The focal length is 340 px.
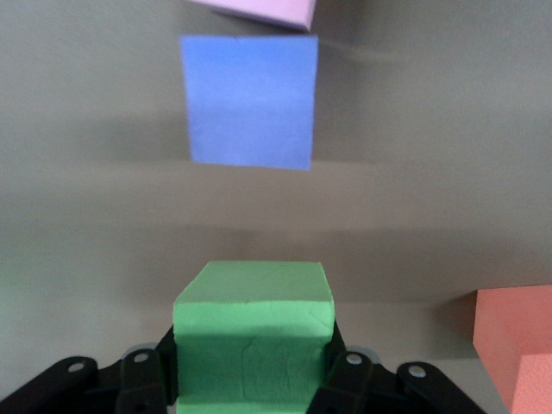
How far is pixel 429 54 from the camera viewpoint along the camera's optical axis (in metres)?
0.188

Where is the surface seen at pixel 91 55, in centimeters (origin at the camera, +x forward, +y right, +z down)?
(20.5, -11.6, -9.6)

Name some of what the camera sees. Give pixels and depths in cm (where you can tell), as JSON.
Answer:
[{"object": "purple block", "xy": [280, 9]}, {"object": "orange cube", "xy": [517, 346], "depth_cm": 19.7}, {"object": "green block", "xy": [253, 346], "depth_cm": 12.1}]

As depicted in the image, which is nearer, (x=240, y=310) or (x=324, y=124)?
(x=240, y=310)

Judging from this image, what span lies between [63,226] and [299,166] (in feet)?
0.689

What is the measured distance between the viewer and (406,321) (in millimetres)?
272

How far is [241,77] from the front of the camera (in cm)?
14.3

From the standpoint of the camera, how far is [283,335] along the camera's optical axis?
12.0cm

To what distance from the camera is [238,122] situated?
0.152 metres

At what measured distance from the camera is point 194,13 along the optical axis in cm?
19.0

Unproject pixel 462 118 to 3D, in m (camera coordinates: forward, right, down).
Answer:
(0.202, 0.112, -0.056)

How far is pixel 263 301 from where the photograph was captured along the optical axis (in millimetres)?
120

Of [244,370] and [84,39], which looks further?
[84,39]

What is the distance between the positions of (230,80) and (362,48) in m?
0.091

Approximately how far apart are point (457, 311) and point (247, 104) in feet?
0.763

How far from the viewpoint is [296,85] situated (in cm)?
14.3

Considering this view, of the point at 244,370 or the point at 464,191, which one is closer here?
the point at 244,370

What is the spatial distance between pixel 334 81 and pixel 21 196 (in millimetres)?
246
